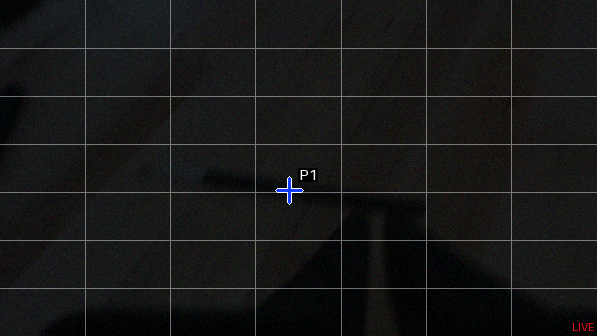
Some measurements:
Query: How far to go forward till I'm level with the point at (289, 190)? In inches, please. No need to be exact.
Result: approx. 3 in
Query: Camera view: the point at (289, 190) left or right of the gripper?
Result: left
